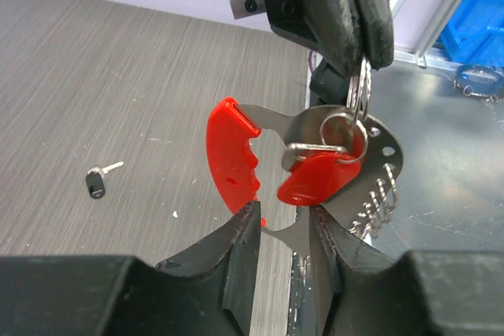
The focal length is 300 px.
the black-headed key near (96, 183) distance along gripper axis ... 0.21 metres
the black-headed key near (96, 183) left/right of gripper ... Left
